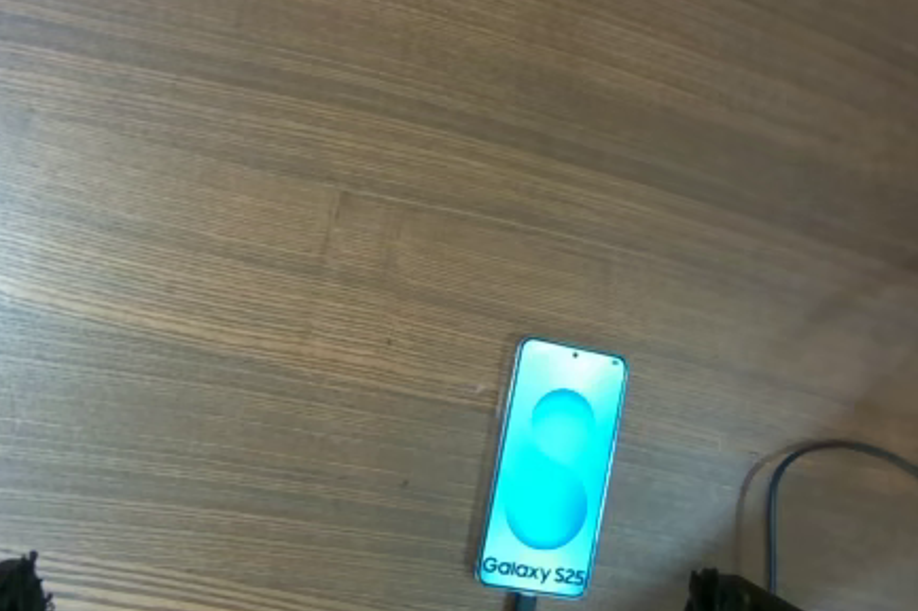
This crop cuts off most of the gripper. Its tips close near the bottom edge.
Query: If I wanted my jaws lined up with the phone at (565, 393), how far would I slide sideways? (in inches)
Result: Right: 4.2 in.
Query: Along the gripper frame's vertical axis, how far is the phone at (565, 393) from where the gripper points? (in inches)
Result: Down: 4.8 in.
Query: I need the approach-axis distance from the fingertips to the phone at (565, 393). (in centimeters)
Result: 28.2 cm.
